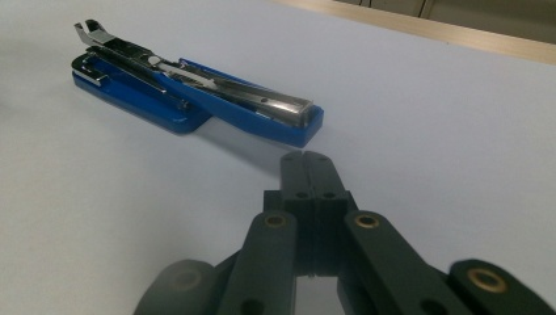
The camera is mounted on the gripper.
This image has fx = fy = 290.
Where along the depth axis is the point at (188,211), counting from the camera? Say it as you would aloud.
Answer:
Fifteen centimetres
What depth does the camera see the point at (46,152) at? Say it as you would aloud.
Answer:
Eighteen centimetres
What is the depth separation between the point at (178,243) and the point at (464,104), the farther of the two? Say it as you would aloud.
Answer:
Seven centimetres
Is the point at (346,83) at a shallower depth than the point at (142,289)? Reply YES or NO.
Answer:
NO
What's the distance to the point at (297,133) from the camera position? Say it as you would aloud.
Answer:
Fourteen centimetres
